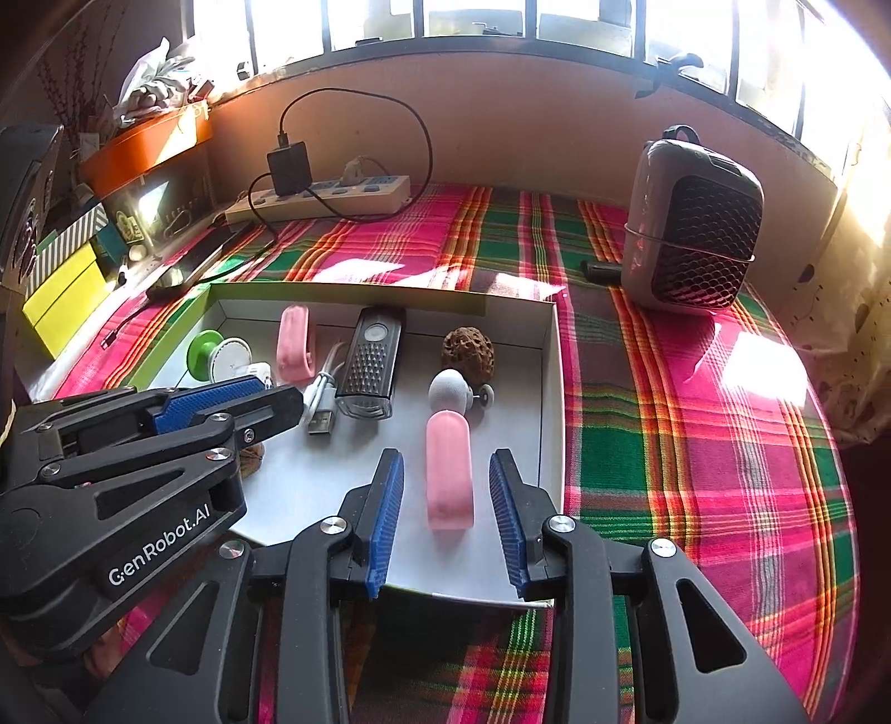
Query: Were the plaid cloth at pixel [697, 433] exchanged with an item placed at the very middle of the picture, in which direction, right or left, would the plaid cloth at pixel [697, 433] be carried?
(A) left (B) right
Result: A
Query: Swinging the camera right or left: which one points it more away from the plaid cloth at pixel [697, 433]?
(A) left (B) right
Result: A
